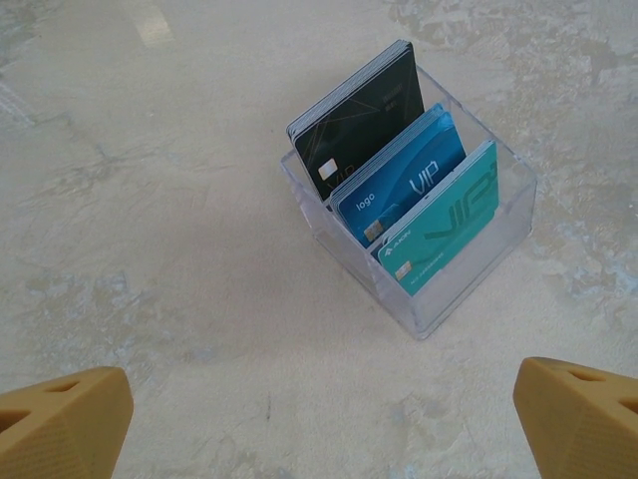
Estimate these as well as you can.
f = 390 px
Query: how much further is the point at <539, 34> than the point at <617, 155> from the cam
Result: About 0.046 m.
Query: Who is nearer to the camera, the point at <179, 420> or the point at <61, 206>?
Result: The point at <179, 420>.
Query: Report the depth value at the point at <231, 141>.
Result: About 0.297 m.
